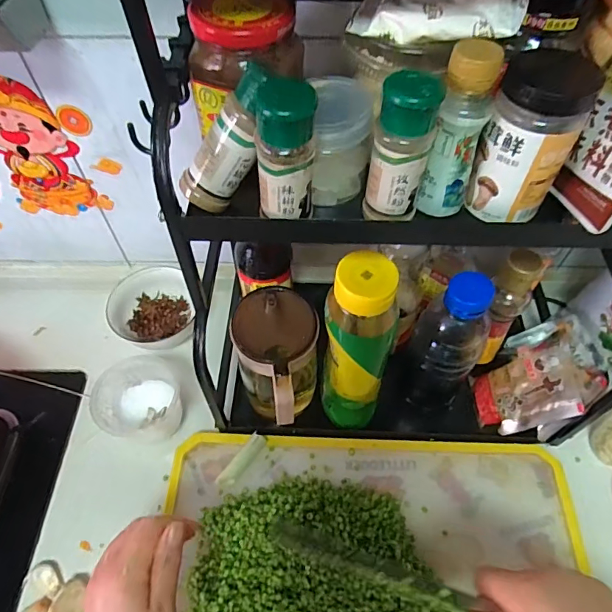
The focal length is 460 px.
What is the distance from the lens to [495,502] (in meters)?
0.50

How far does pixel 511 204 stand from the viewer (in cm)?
31.5

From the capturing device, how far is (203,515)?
47.8cm

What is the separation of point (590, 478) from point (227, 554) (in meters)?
0.42

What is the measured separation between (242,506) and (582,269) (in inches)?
20.83

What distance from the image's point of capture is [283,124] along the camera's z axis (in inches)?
10.20

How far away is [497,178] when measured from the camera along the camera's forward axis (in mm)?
306

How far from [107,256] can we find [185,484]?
321mm

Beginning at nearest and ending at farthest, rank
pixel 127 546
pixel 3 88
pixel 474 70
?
pixel 474 70 → pixel 127 546 → pixel 3 88

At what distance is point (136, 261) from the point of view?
25.27 inches

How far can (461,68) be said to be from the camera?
26.2cm

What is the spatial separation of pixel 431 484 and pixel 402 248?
264mm

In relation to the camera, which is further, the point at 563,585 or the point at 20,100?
the point at 20,100

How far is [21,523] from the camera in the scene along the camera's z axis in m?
0.50

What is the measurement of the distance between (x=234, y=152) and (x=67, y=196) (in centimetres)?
33.5

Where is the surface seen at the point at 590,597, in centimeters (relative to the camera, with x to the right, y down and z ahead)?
(19.4, 19.9, 31.2)

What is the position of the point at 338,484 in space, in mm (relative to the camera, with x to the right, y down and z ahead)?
(36, 196, 504)

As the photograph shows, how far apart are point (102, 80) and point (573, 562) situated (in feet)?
2.16

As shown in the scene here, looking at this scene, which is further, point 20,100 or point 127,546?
point 20,100

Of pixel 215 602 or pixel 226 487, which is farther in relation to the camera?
pixel 226 487

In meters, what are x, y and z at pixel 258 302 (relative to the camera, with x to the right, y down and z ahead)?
(-0.047, -0.003, 0.454)

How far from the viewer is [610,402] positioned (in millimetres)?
443

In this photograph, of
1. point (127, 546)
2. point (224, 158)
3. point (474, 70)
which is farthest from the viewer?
point (127, 546)
